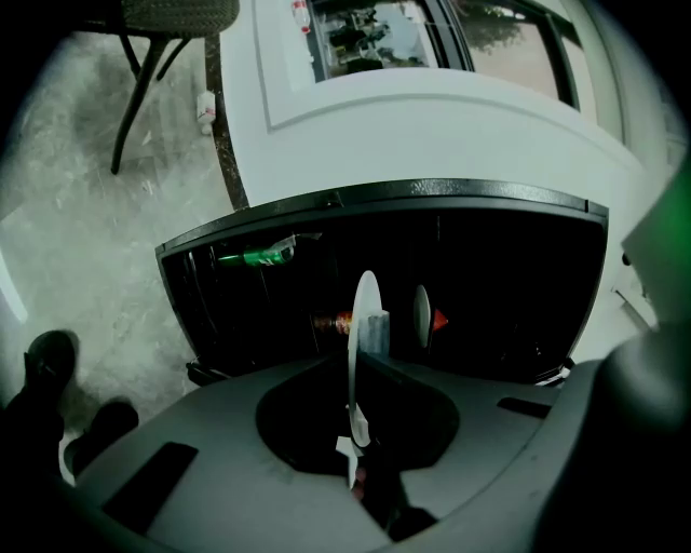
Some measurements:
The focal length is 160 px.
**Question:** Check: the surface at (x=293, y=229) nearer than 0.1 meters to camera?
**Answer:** no

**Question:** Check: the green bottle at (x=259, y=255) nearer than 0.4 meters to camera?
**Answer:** yes

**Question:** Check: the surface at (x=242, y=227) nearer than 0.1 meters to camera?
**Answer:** no

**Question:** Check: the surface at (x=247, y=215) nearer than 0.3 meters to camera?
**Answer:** yes

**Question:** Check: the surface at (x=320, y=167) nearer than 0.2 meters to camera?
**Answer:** no

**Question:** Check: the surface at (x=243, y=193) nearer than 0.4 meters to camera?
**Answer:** no

